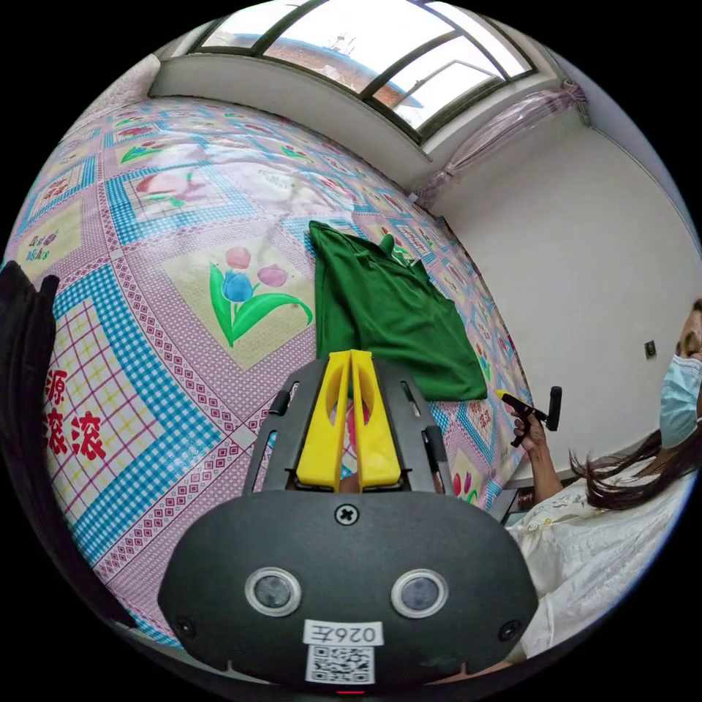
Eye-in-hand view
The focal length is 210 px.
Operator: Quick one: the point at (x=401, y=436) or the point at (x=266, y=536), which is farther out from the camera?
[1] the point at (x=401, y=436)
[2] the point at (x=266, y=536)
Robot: [1] the point at (x=401, y=436)
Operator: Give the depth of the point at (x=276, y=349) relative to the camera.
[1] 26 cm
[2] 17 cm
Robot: [1] 26 cm
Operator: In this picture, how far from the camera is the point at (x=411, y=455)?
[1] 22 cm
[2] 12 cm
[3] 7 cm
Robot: [3] 7 cm
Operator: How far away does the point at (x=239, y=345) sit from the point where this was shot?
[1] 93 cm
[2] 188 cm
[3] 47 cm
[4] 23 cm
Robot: [4] 23 cm
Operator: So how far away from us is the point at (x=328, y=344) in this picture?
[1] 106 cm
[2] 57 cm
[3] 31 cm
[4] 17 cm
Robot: [3] 31 cm
